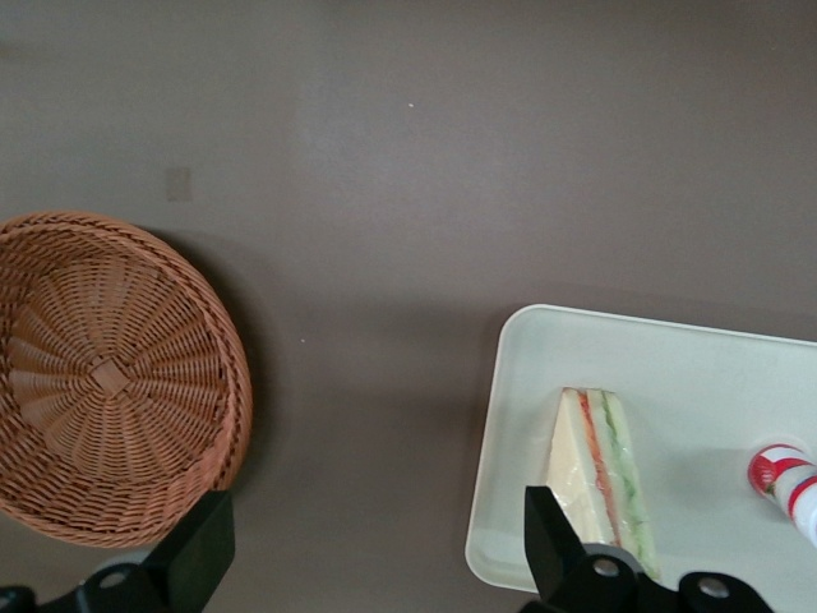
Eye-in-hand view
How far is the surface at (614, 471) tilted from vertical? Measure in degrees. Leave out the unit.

39

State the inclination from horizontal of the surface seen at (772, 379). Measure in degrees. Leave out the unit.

0

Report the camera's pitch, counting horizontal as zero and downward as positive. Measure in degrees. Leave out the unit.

80

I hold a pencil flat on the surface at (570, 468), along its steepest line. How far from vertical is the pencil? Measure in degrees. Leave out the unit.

12

